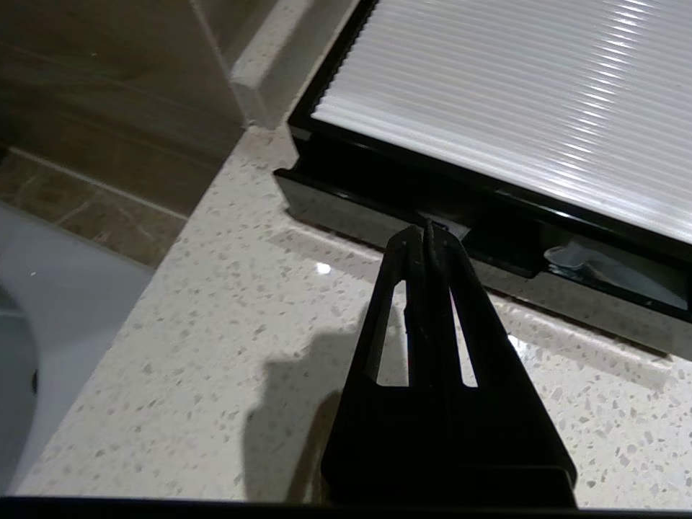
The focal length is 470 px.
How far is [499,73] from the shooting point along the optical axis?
0.217 metres

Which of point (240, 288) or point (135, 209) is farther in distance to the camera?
point (135, 209)

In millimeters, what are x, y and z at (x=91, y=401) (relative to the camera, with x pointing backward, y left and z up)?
(-244, 127, -71)

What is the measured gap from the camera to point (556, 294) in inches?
8.17

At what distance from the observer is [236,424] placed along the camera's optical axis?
0.232 m

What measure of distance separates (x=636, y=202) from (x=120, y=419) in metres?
0.259

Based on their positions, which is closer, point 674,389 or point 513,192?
point 513,192

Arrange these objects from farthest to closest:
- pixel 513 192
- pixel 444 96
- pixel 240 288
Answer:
pixel 240 288 > pixel 444 96 > pixel 513 192

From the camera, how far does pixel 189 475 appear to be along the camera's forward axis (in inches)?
8.89

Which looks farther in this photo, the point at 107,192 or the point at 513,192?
the point at 107,192

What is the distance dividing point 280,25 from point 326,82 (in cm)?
8.6

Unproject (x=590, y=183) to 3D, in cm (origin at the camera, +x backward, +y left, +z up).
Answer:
(-18.8, -10.3, 3.2)

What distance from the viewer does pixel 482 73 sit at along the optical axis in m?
0.218

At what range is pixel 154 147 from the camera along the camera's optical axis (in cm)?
42.4

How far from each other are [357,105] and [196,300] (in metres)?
0.133

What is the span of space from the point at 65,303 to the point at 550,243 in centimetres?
51.4

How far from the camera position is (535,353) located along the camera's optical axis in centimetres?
23.2

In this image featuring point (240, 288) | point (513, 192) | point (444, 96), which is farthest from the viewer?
point (240, 288)

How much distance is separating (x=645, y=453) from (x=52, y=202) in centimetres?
64.0

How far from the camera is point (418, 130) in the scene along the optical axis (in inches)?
8.10

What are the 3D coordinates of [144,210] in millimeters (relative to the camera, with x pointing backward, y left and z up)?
(-571, 234, 58)

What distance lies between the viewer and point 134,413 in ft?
0.786

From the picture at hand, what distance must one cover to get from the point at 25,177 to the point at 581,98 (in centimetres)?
63.8
